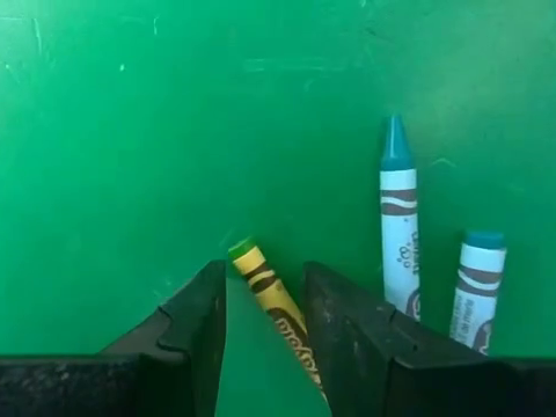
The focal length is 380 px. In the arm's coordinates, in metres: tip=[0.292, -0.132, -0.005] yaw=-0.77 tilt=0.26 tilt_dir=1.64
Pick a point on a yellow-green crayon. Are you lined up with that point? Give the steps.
Yellow-green crayon: pixel (278, 305)
Spot straight below the gripper: (266, 277)
Error right in the picture ≈ 0.004 m
Error up in the picture ≈ -0.007 m
Picture right, in the arm's axes = (cos(yaw), sin(yaw)) = (cos(-0.77), sin(-0.77)) = (0.718, -0.696)
Picture up, in the arm's axes = (-sin(yaw), cos(yaw)) = (0.696, 0.718)
Move = error right * picture right + error up * picture up = 0.004 * (0.718, -0.696) + (-0.007) * (0.696, 0.718) = (-0.002, -0.008) m
Target = tip + move = (0.292, -0.132) + (-0.002, -0.008) = (0.290, -0.140) m
Length of the move = sqrt((-0.002)^2 + (-0.008)^2) = 0.008 m
Lined up (within 0.02 m)? 0.008 < 0.02, so yes
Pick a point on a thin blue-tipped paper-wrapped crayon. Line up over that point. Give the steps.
Thin blue-tipped paper-wrapped crayon: pixel (399, 203)
Spot straight below the gripper: (266, 277)
Error right in the picture ≈ 0.034 m
Error up in the picture ≈ 0.024 m
Picture right, in the arm's axes = (cos(yaw), sin(yaw)) = (cos(-0.77), sin(-0.77)) = (0.718, -0.696)
Picture up, in the arm's axes = (-sin(yaw), cos(yaw)) = (0.696, 0.718)
Move = error right * picture right + error up * picture up = 0.034 * (0.718, -0.696) + 0.024 * (0.696, 0.718) = (0.041, -0.006) m
Target = tip + move = (0.292, -0.132) + (0.041, -0.006) = (0.333, -0.138) m
Length of the move = sqrt(0.041^2 + (-0.006)^2) = 0.041 m
Already lined up (within 0.02 m)? 0.041 >= 0.02, so no
